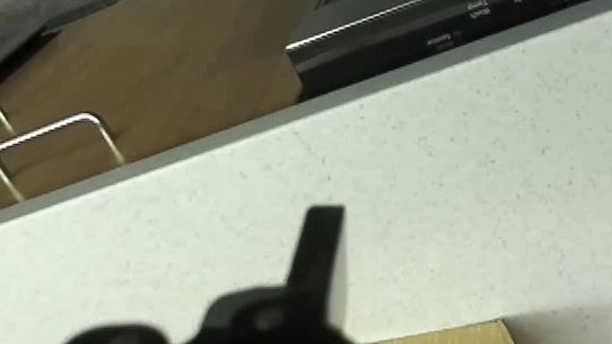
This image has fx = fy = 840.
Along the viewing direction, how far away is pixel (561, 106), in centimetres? 49.3 centimetres
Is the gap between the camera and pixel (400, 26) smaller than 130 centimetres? Yep
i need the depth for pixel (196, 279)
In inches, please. 23.8 inches
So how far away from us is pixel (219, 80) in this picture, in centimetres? 68.7 centimetres
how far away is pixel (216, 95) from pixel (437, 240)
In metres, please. 0.212 metres
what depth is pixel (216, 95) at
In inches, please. 25.8 inches
